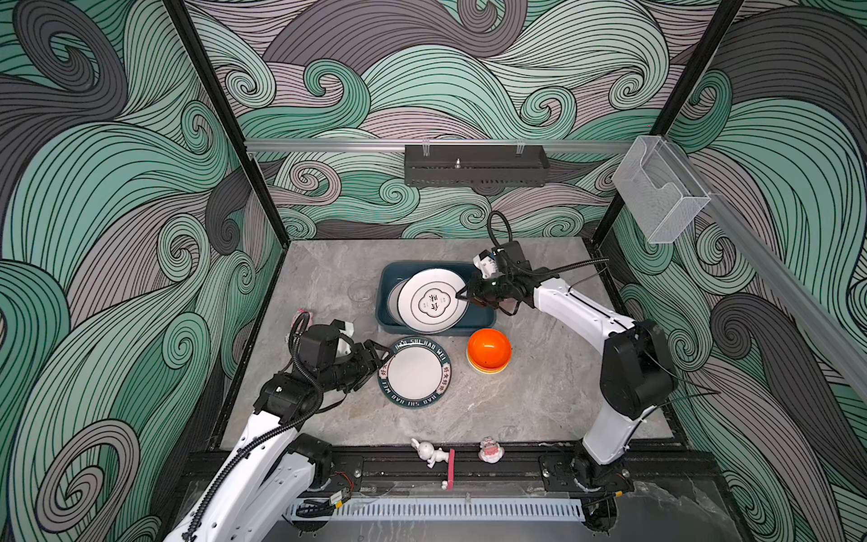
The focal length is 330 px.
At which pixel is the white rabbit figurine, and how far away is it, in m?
(426, 450), 0.752 m
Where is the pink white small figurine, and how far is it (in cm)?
(491, 451), 74.7 cm
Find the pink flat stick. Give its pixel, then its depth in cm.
(451, 452), 74.3 cm
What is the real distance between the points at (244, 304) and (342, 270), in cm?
32.1
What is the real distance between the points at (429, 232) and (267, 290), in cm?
62.5
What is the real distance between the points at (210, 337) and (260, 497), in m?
0.473
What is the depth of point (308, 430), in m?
0.818
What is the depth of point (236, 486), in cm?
43.2
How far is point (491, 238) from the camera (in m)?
0.748
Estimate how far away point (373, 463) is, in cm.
77.5
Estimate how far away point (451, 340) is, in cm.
98.0
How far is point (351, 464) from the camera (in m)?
0.753
